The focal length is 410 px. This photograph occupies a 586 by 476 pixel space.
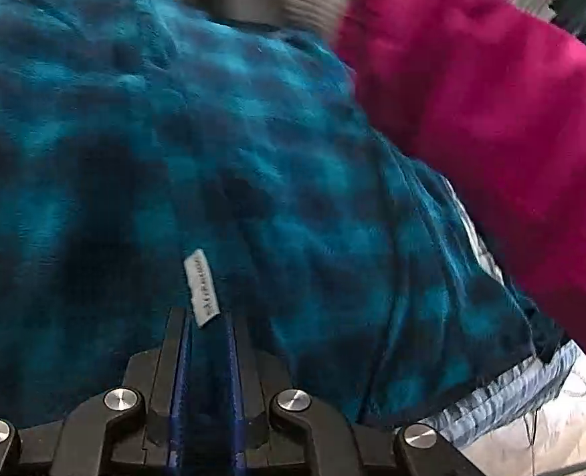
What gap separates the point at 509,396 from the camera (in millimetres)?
288

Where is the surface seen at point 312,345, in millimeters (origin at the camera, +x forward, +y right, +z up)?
(209, 11, -55)

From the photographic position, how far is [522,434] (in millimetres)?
837

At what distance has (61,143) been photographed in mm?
165

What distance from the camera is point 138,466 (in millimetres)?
65

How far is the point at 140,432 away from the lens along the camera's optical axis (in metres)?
0.072

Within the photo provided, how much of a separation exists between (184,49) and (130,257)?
0.176m

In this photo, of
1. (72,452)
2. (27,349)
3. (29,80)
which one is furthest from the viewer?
(29,80)

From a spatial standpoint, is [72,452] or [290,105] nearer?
[72,452]

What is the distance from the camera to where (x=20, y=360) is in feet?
0.383

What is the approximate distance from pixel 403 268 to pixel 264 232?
4.21 inches

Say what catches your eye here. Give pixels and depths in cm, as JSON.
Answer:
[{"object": "white sewn-in label", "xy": [202, 288], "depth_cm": 17.3}]

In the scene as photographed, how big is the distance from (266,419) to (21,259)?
11.4cm

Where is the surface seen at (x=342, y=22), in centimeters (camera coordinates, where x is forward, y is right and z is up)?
(16.6, 2.6, 9.4)

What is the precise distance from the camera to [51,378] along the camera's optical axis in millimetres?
120

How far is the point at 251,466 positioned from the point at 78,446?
0.106ft

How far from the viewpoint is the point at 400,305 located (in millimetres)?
256

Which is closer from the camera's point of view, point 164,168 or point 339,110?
point 164,168
